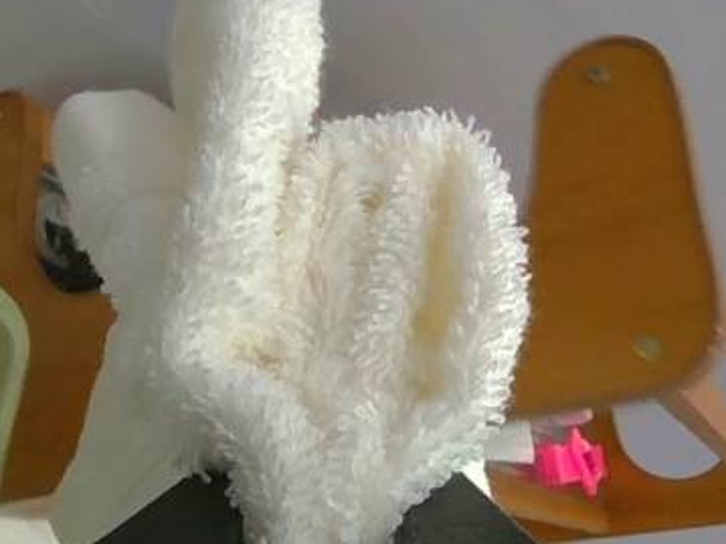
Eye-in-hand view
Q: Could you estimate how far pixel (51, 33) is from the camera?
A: 36.9 centimeters.
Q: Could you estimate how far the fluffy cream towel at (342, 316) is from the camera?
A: 10.6 centimeters.
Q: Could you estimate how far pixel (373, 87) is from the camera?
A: 41.1 centimeters.
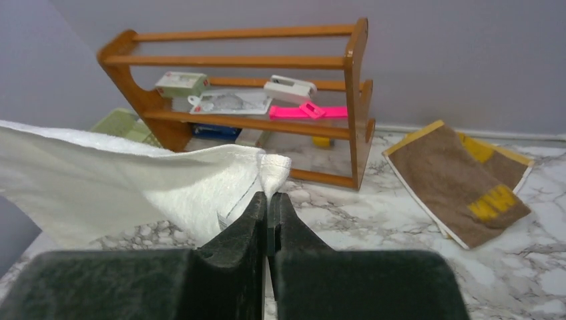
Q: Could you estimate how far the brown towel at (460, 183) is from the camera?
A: 51.2 centimeters.
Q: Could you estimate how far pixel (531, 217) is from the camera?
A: 48.0 centimeters.
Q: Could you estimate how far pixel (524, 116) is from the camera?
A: 56.5 centimeters.
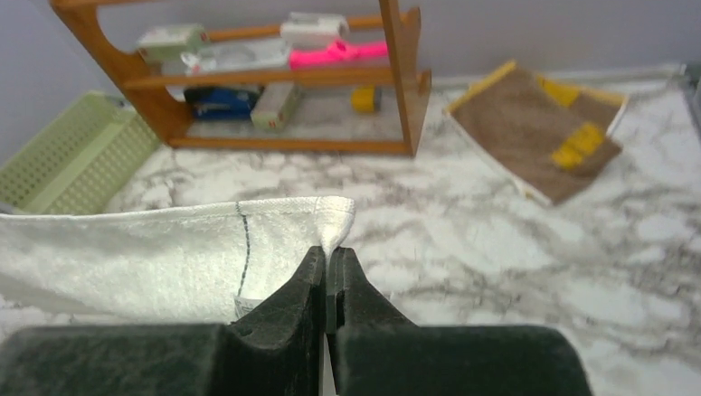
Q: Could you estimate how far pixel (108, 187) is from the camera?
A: 71.9 centimeters.
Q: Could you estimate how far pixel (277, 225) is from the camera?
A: 17.2 centimeters.
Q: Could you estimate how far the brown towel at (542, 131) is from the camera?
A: 54.7 centimeters.
